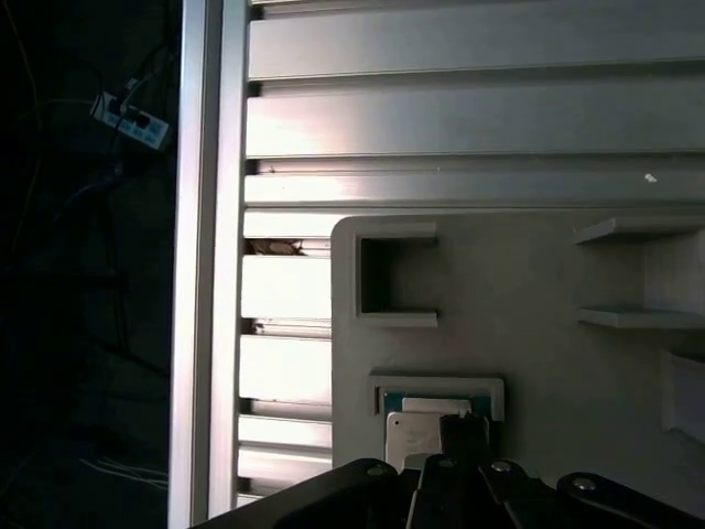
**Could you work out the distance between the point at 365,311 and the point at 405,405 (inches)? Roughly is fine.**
about 2 in

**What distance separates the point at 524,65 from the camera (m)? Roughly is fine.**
about 0.19 m

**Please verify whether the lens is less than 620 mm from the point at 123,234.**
no

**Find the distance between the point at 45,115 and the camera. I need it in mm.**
about 1169 mm

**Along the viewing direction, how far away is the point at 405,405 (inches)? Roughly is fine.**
about 7 in

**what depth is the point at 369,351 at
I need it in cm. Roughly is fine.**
about 20 cm

